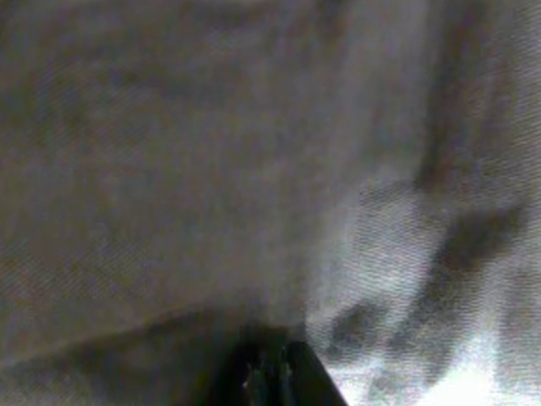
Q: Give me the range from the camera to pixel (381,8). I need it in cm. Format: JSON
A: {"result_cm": 8.0}
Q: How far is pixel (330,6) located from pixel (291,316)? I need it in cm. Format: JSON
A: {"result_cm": 4.6}
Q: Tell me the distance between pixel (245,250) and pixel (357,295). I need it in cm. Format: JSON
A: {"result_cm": 1.9}
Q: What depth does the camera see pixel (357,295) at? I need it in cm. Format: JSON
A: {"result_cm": 9.6}
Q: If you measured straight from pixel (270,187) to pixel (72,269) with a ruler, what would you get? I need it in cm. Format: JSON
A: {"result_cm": 3.0}
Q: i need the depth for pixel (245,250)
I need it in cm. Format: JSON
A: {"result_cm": 9.0}
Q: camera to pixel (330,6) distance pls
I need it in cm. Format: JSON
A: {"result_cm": 7.9}
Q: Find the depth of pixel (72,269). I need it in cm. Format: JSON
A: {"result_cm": 8.7}
